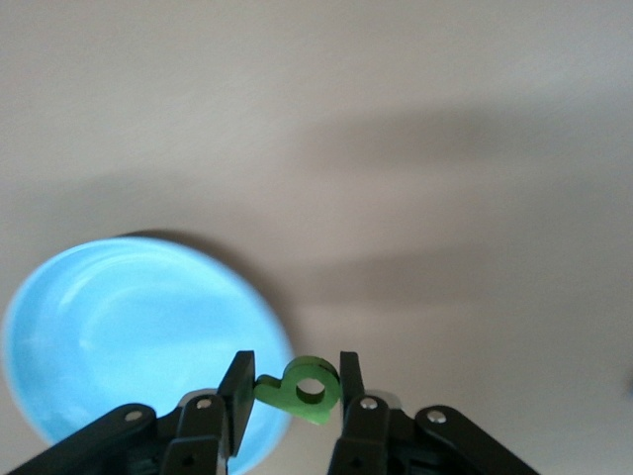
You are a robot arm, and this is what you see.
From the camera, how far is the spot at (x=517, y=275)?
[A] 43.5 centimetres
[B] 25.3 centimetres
[B]
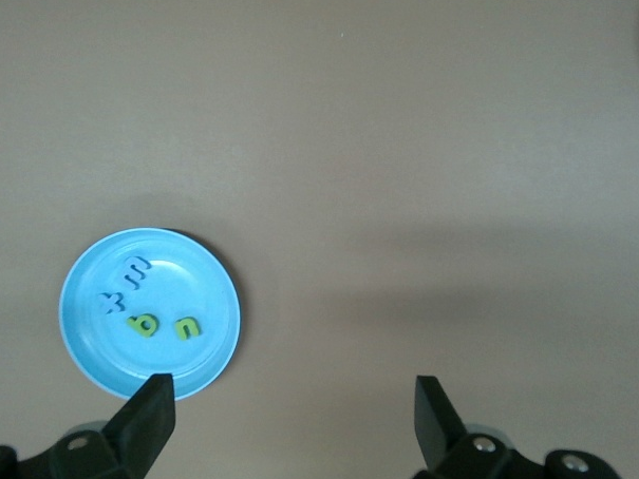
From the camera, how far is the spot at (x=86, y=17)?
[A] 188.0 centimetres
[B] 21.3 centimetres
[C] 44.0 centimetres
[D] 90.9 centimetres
[C]
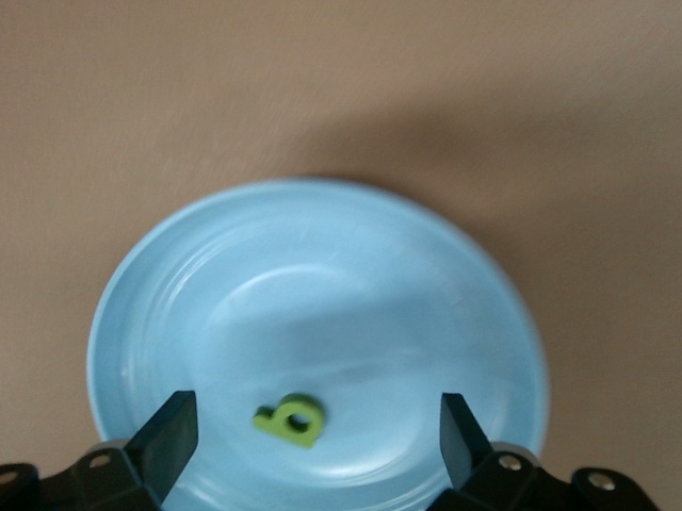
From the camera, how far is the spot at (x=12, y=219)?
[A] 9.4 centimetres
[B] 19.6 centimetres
[B]
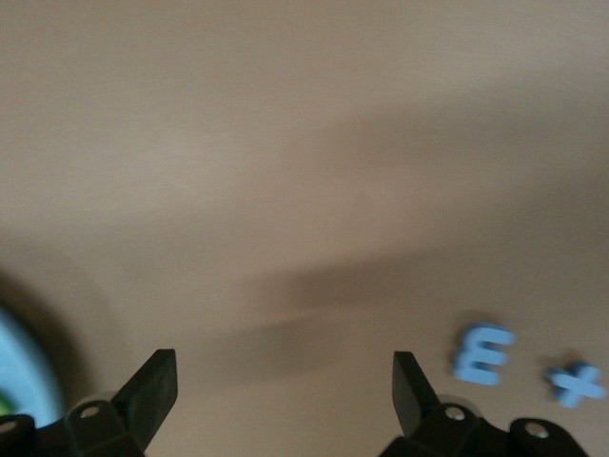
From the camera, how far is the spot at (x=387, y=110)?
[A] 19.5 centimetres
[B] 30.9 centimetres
[A]
